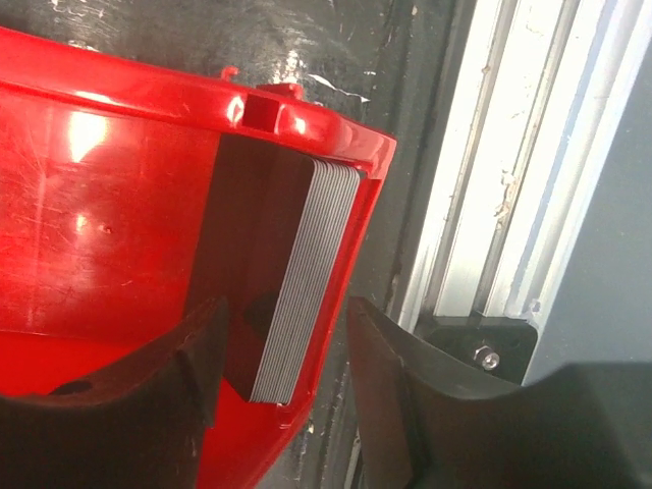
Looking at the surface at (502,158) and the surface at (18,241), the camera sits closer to the surface at (18,241).
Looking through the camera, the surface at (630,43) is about 20.6 cm away.
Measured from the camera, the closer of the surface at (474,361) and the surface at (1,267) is the surface at (1,267).
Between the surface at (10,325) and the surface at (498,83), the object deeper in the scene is the surface at (498,83).
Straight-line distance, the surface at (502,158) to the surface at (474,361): 10.5 cm.
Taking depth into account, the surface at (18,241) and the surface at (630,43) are 26.9 cm apart.
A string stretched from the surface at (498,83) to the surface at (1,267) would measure 21.5 cm.
